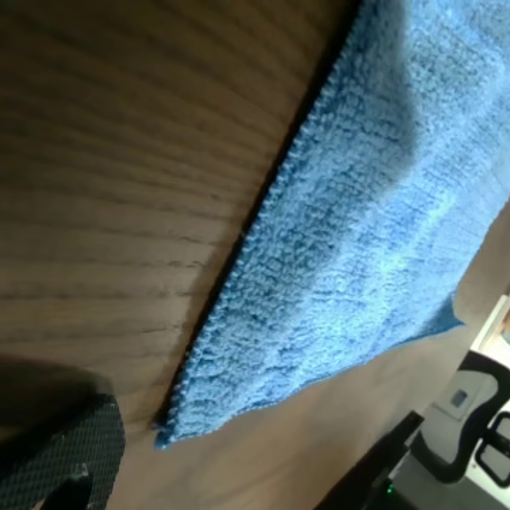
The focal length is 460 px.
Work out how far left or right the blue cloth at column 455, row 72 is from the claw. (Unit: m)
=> About 0.04 meters right, I think.
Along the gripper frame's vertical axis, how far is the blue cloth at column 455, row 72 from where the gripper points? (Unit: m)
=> Move the gripper 0.06 meters up.
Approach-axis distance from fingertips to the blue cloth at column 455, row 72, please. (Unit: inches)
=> 3 inches from the fingertips.
